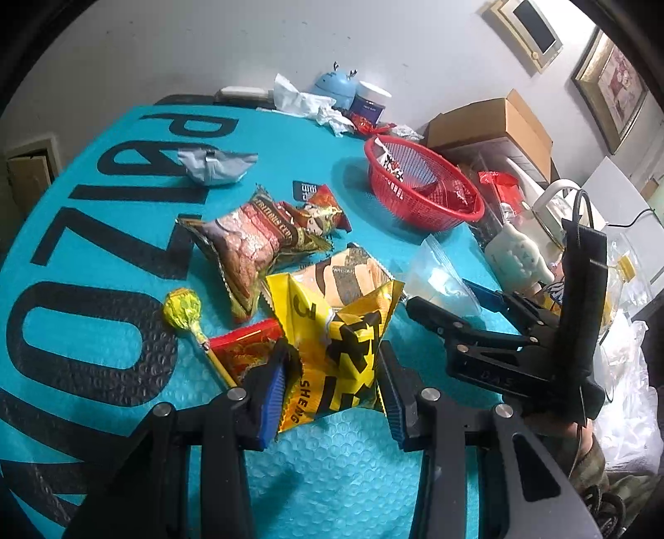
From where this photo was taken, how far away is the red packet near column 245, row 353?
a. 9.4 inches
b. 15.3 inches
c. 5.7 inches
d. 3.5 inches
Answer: c. 5.7 inches
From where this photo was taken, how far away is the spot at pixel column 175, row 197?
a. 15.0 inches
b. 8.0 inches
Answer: b. 8.0 inches
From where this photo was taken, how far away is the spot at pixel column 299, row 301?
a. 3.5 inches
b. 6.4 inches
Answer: a. 3.5 inches
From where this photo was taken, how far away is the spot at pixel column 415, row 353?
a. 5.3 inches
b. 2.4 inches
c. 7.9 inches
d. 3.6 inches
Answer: c. 7.9 inches
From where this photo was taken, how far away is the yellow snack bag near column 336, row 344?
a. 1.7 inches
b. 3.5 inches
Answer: b. 3.5 inches
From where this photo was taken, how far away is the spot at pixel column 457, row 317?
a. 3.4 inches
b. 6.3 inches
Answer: b. 6.3 inches
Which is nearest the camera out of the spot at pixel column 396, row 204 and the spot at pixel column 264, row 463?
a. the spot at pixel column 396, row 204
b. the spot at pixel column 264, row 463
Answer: b. the spot at pixel column 264, row 463
